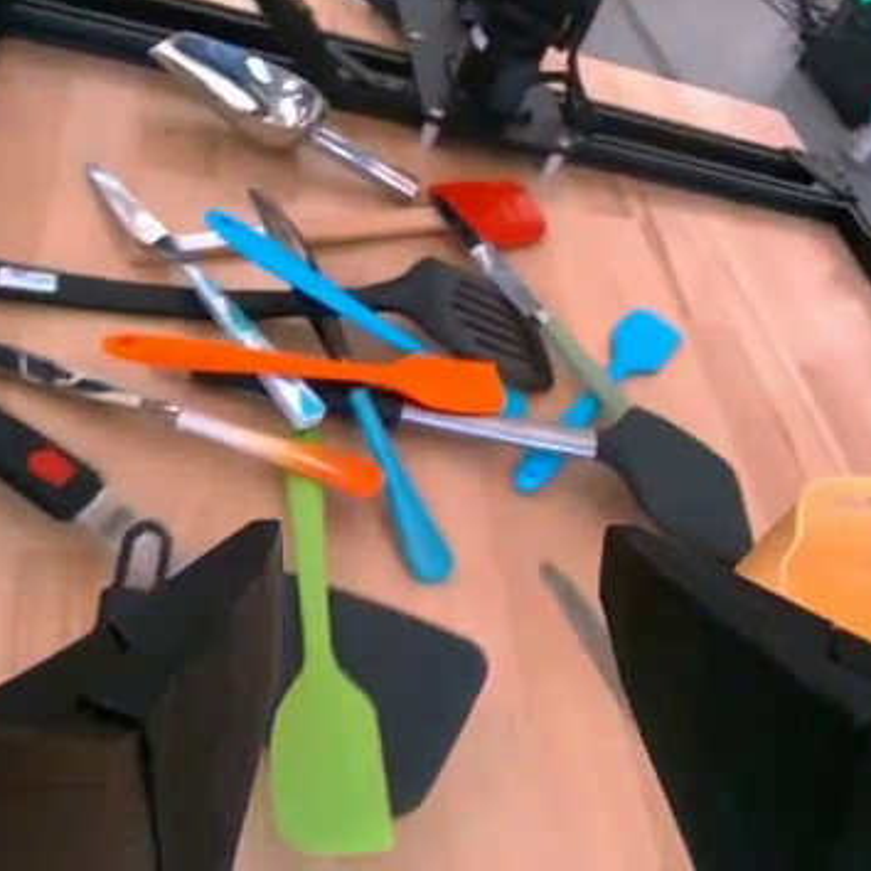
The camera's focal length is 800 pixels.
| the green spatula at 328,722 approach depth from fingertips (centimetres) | 14 |
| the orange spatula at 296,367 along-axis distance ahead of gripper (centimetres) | 27 |
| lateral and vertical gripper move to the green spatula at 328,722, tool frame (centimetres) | left 3, then down 15 |
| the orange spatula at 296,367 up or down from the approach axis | down |
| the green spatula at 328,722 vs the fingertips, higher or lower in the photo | lower |
